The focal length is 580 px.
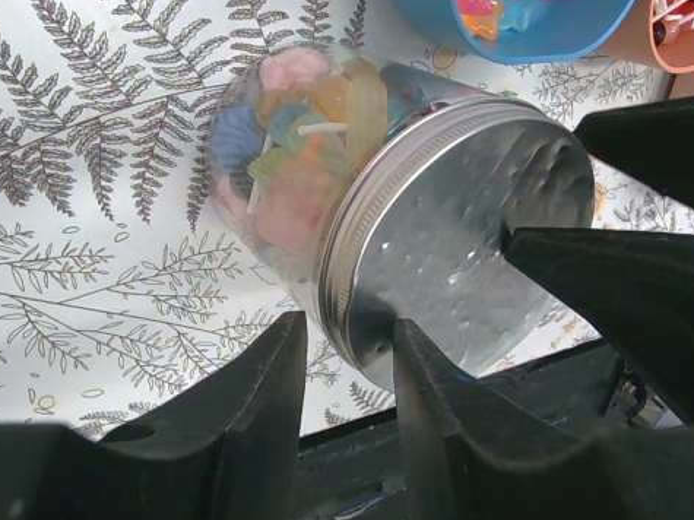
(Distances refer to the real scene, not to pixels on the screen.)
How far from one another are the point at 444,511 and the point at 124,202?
17.0cm

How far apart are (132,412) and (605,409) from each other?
0.423 metres

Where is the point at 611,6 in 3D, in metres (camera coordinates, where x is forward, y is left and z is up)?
(0.225, -0.105, 0.101)

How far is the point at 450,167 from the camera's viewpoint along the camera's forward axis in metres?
0.130

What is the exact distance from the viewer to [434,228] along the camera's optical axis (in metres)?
0.137

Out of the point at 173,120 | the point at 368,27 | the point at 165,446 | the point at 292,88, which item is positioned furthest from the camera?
the point at 368,27

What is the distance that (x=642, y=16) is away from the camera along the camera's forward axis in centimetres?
23.4

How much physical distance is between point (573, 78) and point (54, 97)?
0.782 feet

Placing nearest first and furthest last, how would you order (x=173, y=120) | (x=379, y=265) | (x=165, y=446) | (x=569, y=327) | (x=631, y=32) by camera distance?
(x=165, y=446)
(x=379, y=265)
(x=173, y=120)
(x=631, y=32)
(x=569, y=327)

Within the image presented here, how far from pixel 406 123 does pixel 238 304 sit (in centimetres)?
13.5

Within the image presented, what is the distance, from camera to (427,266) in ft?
0.465

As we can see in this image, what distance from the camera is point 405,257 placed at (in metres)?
0.136

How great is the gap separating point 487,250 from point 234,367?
7.7cm

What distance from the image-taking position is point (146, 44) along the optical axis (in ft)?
0.593

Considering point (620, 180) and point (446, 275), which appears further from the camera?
point (620, 180)

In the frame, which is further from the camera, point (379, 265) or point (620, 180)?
point (620, 180)

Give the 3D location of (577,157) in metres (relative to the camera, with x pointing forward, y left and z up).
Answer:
(0.152, -0.062, 0.027)

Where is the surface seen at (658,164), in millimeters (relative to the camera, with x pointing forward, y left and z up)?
(165, -91, 28)

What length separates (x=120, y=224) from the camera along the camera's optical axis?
0.203 m

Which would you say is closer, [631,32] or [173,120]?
[173,120]

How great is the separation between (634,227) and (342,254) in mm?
324

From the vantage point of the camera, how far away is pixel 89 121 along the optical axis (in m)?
0.183

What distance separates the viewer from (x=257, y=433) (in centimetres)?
7.9
